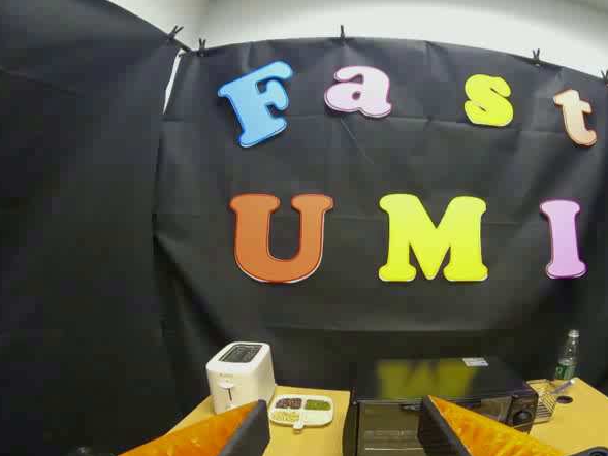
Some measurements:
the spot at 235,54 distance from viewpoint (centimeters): 97.6
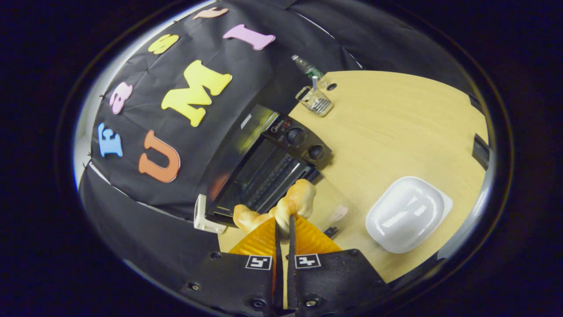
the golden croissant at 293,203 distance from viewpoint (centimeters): 14.0
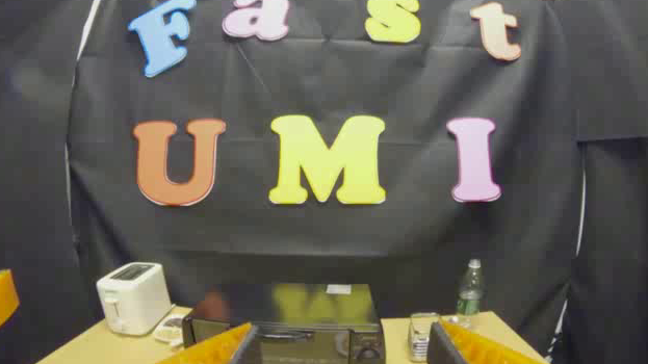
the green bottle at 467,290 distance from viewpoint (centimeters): 82.2
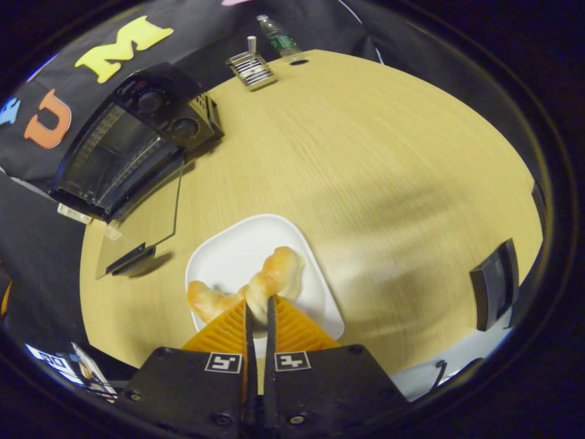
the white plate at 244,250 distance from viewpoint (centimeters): 18.8
